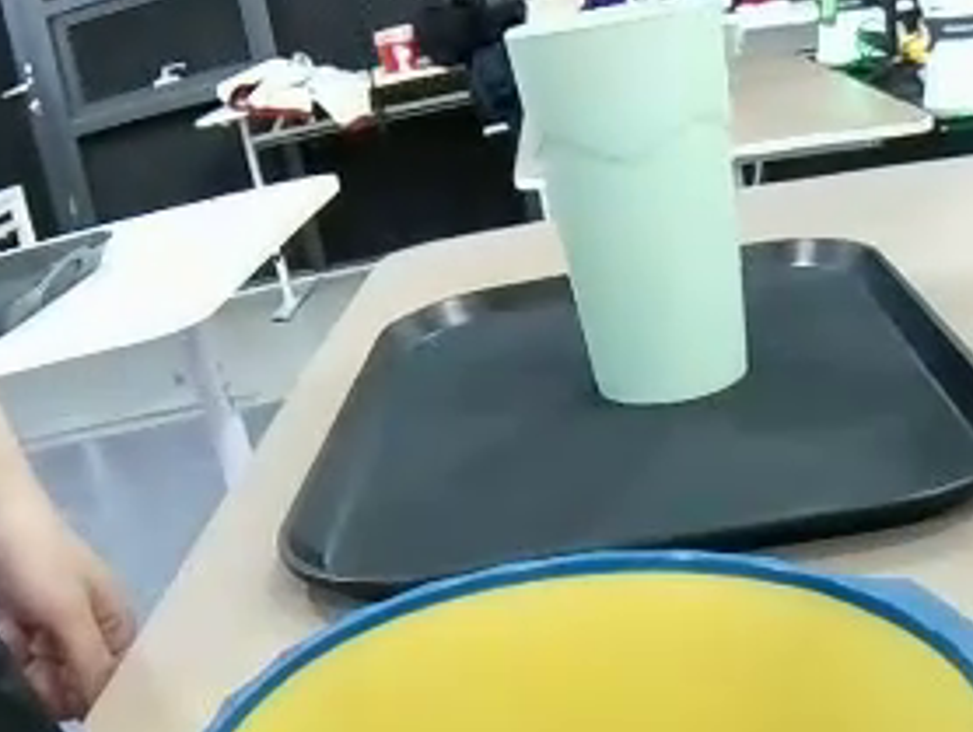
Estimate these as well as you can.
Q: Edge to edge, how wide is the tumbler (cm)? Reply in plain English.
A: From the image, the width of the tumbler is estimated at 8 cm.
